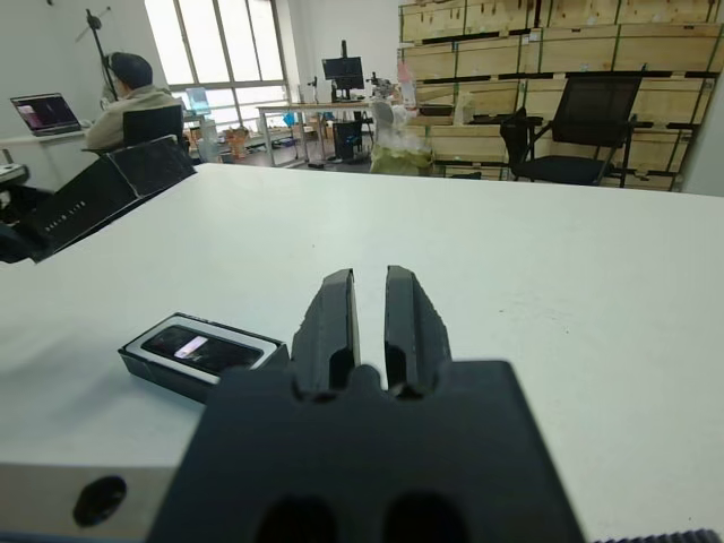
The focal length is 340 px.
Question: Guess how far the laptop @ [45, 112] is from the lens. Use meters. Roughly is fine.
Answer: about 1.94 m

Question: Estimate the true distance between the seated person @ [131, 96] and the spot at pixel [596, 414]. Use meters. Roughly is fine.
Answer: about 2.48 m

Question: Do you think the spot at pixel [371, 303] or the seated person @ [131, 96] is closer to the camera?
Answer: the spot at pixel [371, 303]

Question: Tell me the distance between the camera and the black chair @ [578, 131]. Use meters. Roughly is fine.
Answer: about 1.93 m

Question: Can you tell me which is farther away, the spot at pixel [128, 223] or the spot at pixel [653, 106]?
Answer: the spot at pixel [653, 106]

